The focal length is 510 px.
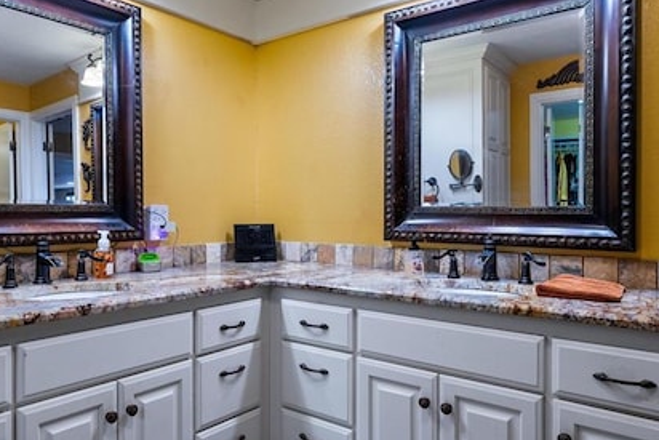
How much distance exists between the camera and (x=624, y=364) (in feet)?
4.68

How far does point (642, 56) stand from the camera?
1.88m

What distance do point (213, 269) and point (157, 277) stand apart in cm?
32

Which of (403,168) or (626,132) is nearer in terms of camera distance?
(626,132)

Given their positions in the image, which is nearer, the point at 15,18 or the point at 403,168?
the point at 15,18

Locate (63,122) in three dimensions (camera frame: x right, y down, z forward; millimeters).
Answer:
(-1066, -391, 1909)

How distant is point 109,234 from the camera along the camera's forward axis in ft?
6.67

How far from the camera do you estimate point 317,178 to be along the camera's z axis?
264 centimetres

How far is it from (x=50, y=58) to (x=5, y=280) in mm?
877

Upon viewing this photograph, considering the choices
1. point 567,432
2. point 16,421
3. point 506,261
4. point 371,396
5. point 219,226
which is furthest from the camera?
point 219,226

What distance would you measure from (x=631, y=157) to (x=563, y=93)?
12.9 inches

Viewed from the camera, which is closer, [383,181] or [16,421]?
[16,421]

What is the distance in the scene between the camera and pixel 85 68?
199 centimetres

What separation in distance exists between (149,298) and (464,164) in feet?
4.62

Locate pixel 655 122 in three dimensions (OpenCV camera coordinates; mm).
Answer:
(1080, -331, 1873)

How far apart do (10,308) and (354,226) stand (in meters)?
1.59

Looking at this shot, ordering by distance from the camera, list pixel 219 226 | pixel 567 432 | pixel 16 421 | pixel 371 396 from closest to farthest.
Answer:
pixel 16 421 → pixel 567 432 → pixel 371 396 → pixel 219 226

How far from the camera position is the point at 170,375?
164cm

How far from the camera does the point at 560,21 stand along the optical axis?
202cm

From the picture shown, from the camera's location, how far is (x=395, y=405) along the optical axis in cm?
176

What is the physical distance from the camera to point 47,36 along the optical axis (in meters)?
1.86

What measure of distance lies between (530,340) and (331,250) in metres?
1.19

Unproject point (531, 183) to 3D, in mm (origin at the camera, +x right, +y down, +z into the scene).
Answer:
(765, -144, 2085)
